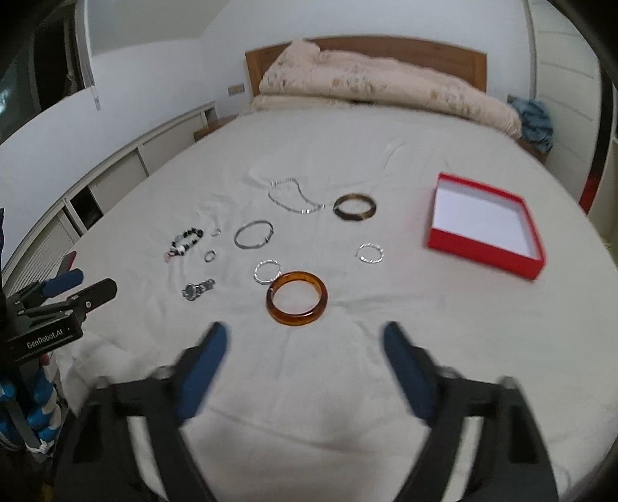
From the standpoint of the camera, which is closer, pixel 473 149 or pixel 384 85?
pixel 473 149

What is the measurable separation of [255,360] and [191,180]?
0.587 meters

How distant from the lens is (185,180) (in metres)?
0.628

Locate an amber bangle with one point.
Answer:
(296,298)

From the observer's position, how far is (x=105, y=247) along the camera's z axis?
45.2cm

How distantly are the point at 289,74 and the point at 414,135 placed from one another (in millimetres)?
977

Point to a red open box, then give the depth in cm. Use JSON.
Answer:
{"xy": [487, 228], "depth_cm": 32.2}

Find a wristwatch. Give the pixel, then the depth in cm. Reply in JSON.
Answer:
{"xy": [197, 290], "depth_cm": 31.3}

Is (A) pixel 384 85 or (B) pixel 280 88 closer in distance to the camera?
(A) pixel 384 85

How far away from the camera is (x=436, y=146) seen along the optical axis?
1.982ft

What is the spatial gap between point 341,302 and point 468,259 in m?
0.201

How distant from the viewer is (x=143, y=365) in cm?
23.4

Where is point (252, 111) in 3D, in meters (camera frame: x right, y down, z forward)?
(-0.354, -0.977, 1.309)

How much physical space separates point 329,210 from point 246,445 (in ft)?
1.197

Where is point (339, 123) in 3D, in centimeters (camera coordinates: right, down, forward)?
(13.2, -55.1, 83.7)

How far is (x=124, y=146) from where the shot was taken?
1.031 m

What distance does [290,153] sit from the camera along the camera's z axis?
63.1 centimetres

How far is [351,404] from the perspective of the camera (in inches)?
7.52

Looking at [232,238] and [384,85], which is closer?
[232,238]

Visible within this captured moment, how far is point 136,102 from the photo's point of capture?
0.975 metres
